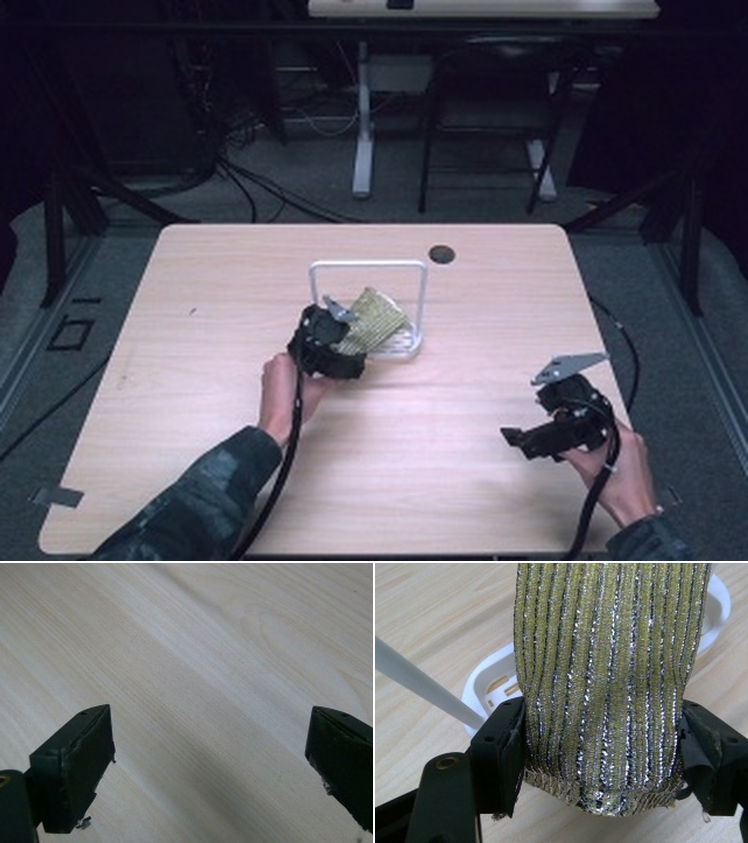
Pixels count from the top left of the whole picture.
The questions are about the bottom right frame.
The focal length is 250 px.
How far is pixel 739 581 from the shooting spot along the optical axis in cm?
17.4

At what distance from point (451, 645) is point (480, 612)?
1.32 inches

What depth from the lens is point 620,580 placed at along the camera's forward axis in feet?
0.23

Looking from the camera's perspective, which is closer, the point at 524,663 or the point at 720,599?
the point at 524,663

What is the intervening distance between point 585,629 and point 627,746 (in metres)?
0.04

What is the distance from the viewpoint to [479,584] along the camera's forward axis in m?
0.21

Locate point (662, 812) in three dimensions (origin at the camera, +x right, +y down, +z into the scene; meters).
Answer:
(0.053, 0.057, 0.130)

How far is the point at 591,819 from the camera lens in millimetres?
134

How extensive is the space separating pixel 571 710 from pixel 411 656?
0.16m

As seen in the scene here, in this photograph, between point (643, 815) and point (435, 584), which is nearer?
point (643, 815)

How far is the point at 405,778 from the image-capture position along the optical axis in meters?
0.16

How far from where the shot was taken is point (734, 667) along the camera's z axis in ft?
0.50

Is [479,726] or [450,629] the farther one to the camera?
[450,629]

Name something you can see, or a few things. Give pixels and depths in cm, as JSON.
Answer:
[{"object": "white plastic rack", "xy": [482, 682], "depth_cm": 15.0}]

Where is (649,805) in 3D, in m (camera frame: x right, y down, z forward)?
(0.029, 0.034, 0.082)

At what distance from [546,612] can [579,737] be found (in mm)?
40

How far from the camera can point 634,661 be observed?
0.242ft

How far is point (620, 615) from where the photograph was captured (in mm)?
71
